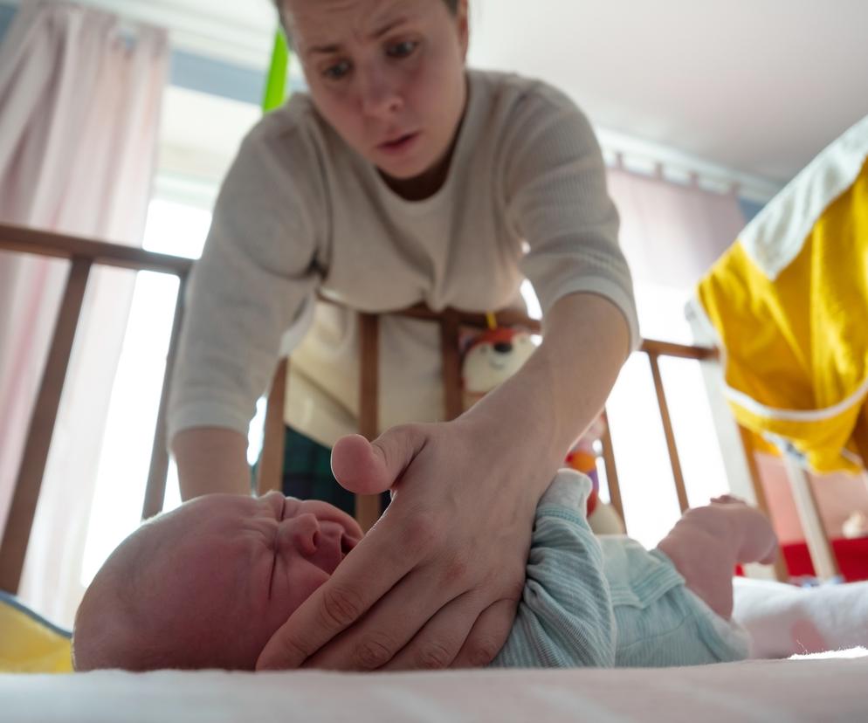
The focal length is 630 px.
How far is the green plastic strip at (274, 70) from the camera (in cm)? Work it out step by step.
Endpoints: (280, 28), (264, 112)
Real span ≈ 17.0 cm
Span in the image = √((280 − 264)² + (112 − 28)²) = 86 px
Depth = focal length × real span ÷ span in the image = 630 × 17.0 ÷ 86 = 124.5 cm
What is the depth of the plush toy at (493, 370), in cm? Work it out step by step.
Endpoints: (463, 394), (536, 343)
Real span ≈ 13.9 cm
Span in the image = √((536 − 463)² + (394 − 343)²) = 89 px
Depth = focal length × real span ÷ span in the image = 630 × 13.9 ÷ 89 = 98.4 cm
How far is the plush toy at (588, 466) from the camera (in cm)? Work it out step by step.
Endpoints: (598, 417), (620, 535)
Real span ≈ 16.7 cm
Span in the image = √((620 − 598)² + (535 − 417)²) = 120 px
Depth = focal length × real span ÷ span in the image = 630 × 16.7 ÷ 120 = 87.7 cm
